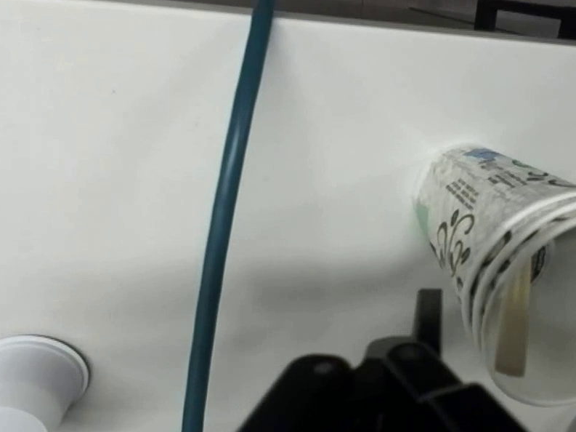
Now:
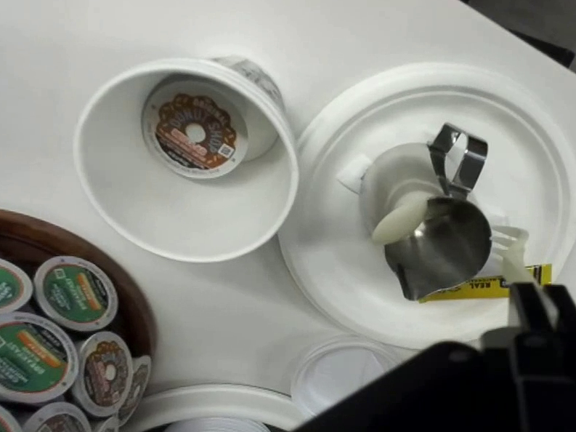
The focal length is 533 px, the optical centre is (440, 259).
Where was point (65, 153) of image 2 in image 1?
hidden
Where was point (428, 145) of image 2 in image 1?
out of view
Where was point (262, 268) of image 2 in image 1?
hidden
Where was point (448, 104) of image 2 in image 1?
out of view
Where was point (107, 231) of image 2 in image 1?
hidden
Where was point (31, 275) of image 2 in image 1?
out of view
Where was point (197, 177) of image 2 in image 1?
hidden
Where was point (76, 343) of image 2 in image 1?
out of view
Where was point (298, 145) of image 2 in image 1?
hidden
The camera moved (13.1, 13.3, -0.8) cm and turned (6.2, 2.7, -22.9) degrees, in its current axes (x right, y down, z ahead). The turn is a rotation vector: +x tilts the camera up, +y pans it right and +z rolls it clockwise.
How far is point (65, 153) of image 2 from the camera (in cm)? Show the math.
Same point in image 1: hidden, so can't triangulate
Depth by eye: about 33.7 cm
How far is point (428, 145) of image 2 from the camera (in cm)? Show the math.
Same point in image 1: out of view, so can't triangulate
Depth by eye: about 36.9 cm
